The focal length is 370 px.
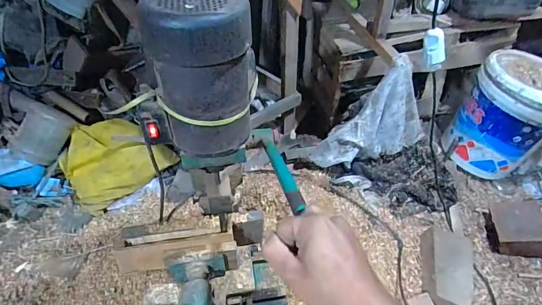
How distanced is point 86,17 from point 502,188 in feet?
5.106

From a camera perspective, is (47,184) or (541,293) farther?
(47,184)

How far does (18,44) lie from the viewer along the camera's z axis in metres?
1.269

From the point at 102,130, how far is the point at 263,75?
59.6cm

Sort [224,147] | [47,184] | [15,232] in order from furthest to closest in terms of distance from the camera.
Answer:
[47,184] > [15,232] > [224,147]

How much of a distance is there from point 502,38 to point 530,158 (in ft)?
1.464

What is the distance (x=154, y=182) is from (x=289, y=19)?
652 mm

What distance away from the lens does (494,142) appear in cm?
121.4

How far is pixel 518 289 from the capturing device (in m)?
0.993

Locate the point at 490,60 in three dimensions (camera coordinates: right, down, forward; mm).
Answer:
(693, -289, 1175)

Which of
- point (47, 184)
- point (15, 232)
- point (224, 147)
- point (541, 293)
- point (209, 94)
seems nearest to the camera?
point (209, 94)

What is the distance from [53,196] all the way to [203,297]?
2.588 ft

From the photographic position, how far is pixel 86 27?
4.226ft

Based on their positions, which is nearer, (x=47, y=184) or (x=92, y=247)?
(x=92, y=247)

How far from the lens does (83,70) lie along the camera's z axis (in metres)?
1.332

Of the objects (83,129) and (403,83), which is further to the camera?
(83,129)

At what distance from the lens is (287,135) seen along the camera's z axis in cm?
133.3

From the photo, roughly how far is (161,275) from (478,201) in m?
1.018

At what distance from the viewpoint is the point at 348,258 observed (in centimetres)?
32.5

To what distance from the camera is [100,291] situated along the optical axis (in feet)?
2.983

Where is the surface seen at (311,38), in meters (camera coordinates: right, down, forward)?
(0.159, -0.442, 1.450)

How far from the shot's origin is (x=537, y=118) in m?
1.082

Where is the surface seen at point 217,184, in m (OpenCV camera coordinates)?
(-0.094, 0.056, 0.649)
